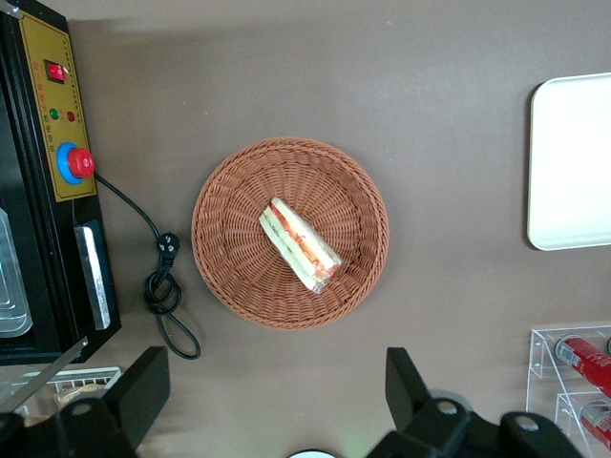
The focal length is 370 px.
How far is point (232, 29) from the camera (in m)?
0.539
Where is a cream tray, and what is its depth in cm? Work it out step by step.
Pixel: (573, 162)
Opposite edges: (568, 76), (568, 248)
Span in the image = 248 - 76 = 172 px
Actual span ~ 26.7 cm
Depth = focal length * actual span / span in the image = 370 * 26.7 / 172 = 57.4 cm
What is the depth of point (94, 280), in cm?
50.9
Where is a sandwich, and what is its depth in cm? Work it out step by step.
Pixel: (299, 245)
Opposite edges: (283, 257), (313, 229)
Span in the image = sqrt((313 - 283)**2 + (257 - 229)**2) = 41 px
Actual span ~ 5.7 cm
Depth = focal length * actual span / span in the image = 370 * 5.7 / 41 = 51.4 cm
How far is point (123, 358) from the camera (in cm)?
65.5
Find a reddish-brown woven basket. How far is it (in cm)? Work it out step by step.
Pixel: (239, 259)
Opposite edges: (191, 233), (389, 233)
Span in the image = 389 - 191 = 198 px
Actual span ~ 29.1 cm
Depth = focal length * actual span / span in the image = 370 * 29.1 / 198 = 54.4 cm
